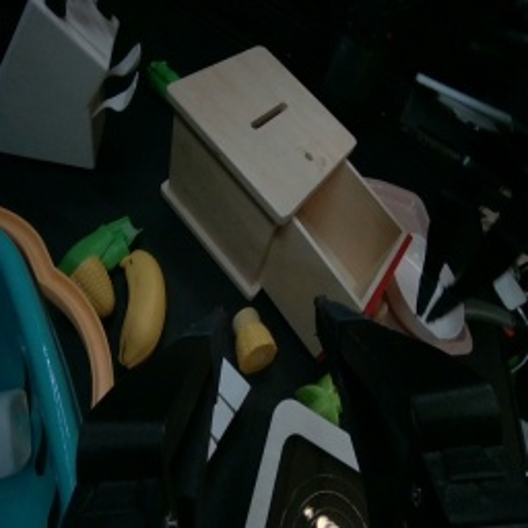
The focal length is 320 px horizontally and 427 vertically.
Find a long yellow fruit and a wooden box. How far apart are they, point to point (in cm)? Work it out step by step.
Long yellow fruit: pixel (143, 322), depth ≈ 27.4 cm
Wooden box: pixel (260, 172), depth ≈ 27.9 cm
Gap across the image ≈ 13.9 cm
Depth gap = 27.9 - 27.4 = 0.5 cm
Distance = sqrt(gap across the image^2 + depth gap^2) = sqrt(13.9^2 + 0.5^2) = 13.9 cm
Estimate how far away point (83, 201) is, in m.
0.333
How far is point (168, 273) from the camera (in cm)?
32.9
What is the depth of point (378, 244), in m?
0.369
